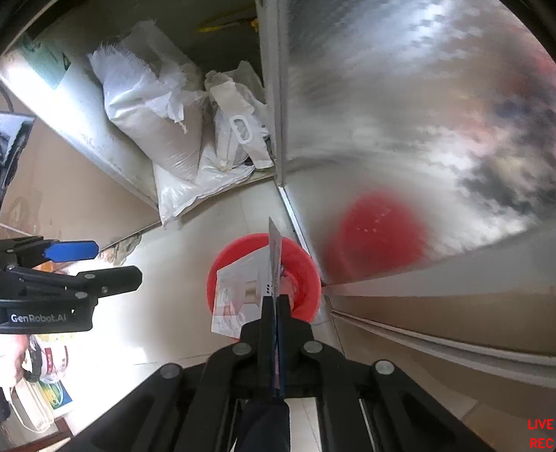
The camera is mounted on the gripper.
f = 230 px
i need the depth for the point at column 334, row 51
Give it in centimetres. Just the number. 13.9
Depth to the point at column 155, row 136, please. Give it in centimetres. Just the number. 41.2
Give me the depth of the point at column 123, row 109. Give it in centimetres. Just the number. 31.1
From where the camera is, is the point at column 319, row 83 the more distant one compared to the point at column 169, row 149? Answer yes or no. no
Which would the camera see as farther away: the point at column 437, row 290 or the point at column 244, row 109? point at column 244, row 109
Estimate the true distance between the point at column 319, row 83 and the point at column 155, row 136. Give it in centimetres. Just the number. 37.3
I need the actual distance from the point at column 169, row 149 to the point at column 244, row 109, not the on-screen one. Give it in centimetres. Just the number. 19.4
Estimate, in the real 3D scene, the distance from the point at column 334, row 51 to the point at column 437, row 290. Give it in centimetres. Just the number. 18.9
